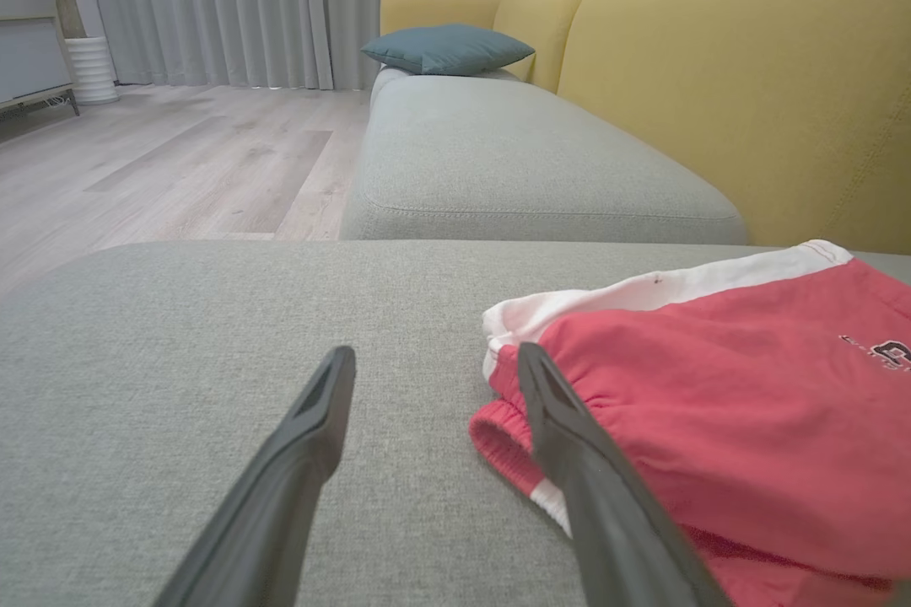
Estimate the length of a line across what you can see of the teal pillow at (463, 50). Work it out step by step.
Real span: about 65.5 cm
Edges: (361, 50), (534, 50)
Span in the image = 534 - 361 = 173 px
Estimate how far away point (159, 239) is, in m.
1.11
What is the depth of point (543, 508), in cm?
15.1
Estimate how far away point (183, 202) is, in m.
1.31
